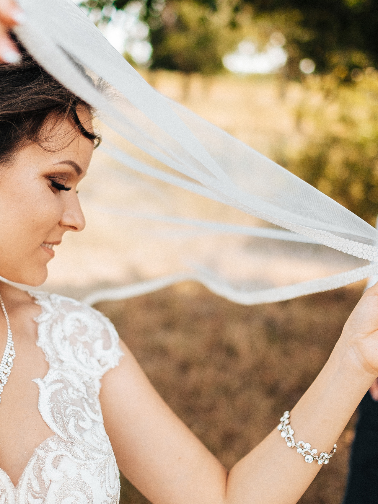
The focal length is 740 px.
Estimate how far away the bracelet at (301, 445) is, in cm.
77.0
